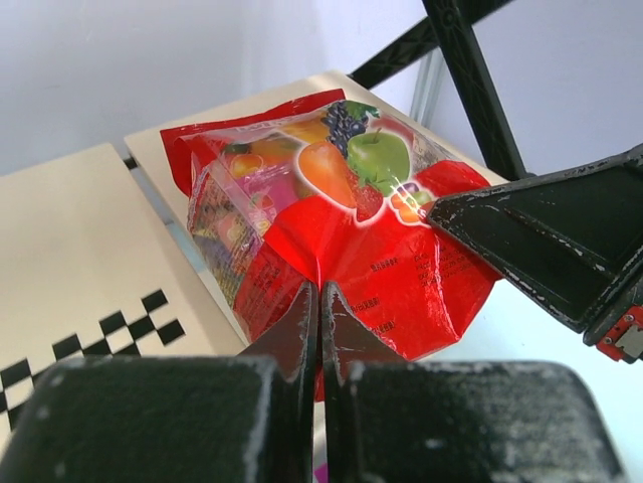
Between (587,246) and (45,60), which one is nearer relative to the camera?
(587,246)

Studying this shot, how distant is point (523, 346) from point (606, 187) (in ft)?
1.230

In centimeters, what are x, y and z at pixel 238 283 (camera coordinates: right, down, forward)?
(-3.5, 1.9, 16.2)

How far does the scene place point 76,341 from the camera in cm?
20.2

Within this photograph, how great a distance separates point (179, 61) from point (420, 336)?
42.6cm

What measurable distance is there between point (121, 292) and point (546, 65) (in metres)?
0.555

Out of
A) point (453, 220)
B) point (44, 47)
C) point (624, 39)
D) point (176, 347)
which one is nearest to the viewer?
point (453, 220)

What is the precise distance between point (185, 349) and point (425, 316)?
121 millimetres

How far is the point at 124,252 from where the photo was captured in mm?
242

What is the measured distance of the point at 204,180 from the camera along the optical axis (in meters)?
0.181

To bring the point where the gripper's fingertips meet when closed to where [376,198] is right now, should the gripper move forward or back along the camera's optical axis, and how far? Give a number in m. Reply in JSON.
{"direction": "forward", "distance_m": 0.027}

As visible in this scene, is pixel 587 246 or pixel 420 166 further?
pixel 420 166

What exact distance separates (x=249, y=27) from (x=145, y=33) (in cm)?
12.1

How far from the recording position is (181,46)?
17.23 inches

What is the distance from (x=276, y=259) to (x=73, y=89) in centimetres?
38.7

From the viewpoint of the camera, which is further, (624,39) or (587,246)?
(624,39)

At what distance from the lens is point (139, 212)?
26.6 cm

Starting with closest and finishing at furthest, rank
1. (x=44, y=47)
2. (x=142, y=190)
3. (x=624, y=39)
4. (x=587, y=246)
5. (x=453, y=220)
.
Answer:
1. (x=587, y=246)
2. (x=453, y=220)
3. (x=142, y=190)
4. (x=44, y=47)
5. (x=624, y=39)

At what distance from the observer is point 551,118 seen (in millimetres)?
526

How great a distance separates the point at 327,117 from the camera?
0.198m

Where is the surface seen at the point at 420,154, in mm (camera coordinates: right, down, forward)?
(48, -41, 195)

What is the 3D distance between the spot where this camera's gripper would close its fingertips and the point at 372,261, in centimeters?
2.7

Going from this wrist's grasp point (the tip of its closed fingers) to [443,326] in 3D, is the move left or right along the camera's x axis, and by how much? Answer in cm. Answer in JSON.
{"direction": "right", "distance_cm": 5.3}

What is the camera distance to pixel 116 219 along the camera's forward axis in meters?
0.260

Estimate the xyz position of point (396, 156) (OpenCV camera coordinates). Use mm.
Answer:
(35, -39, 191)

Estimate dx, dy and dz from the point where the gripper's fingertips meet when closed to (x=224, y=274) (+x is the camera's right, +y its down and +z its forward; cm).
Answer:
(-4.1, -0.2, 2.0)

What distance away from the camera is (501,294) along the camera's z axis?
1.687 ft
